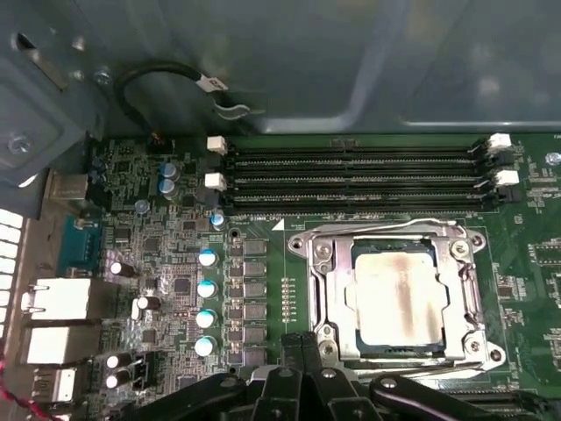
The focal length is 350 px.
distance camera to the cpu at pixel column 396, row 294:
166 millimeters
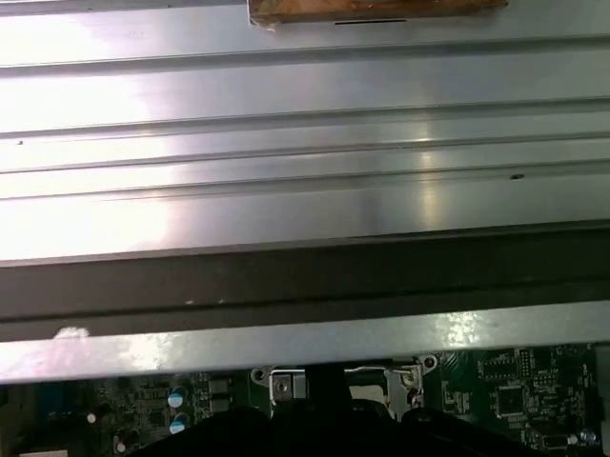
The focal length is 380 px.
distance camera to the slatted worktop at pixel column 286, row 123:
236 millimeters
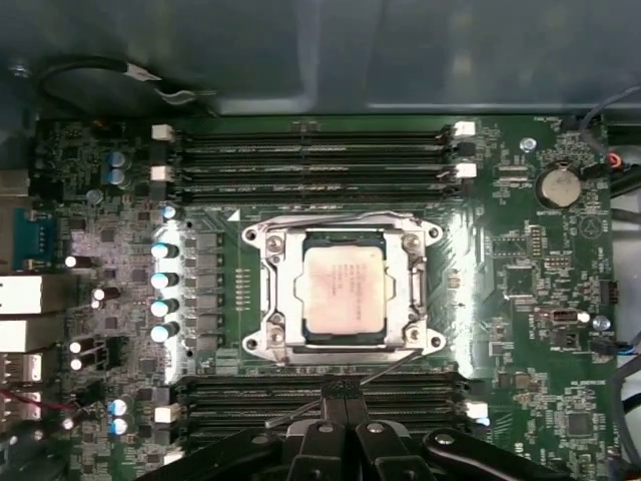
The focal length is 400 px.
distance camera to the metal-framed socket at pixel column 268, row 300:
200 millimeters
